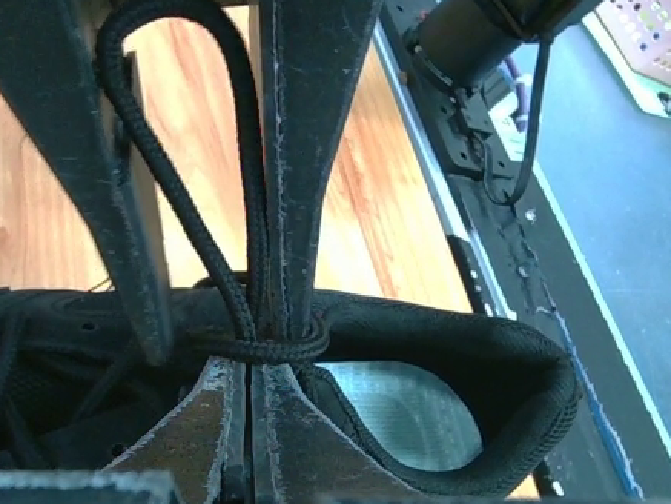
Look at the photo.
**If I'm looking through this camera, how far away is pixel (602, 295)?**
Approximately 49 centimetres

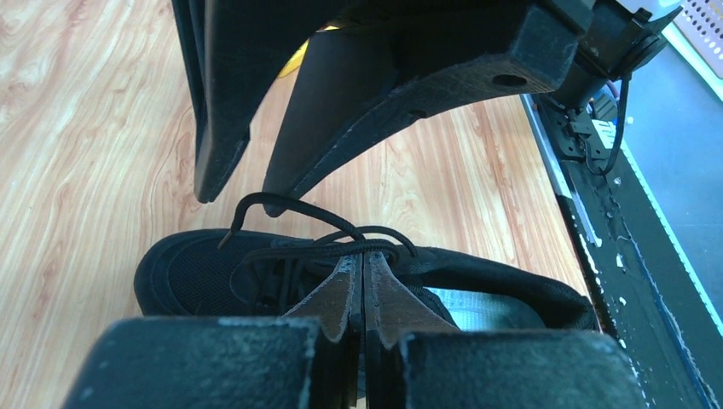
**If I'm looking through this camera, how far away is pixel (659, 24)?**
Approximately 35 centimetres

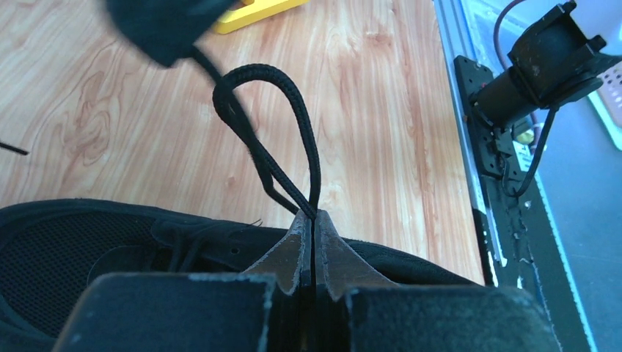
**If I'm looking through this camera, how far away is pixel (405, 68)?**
Approximately 41 centimetres

